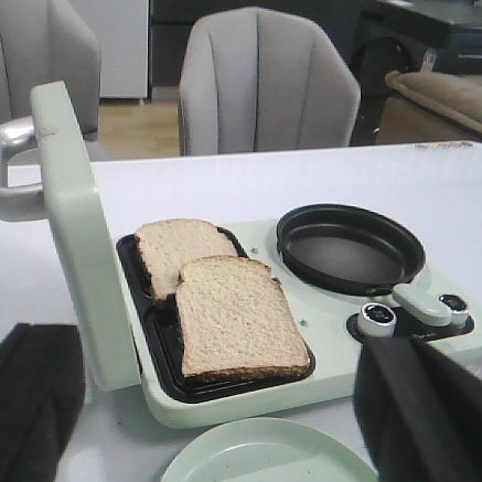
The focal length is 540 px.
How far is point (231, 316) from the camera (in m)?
0.478
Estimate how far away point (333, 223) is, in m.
0.668
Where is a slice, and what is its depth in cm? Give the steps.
Position in the image: (241, 335)
Opposite edges: (179, 320), (292, 315)
Size in the image = sqrt((292 - 179)^2 + (320 - 315)^2) = 113 px
Actual size ≈ 10.2 cm
Depth = focal length * actual size / size in the image = 540 * 10.2 / 113 = 48.7 cm
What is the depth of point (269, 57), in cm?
141.1
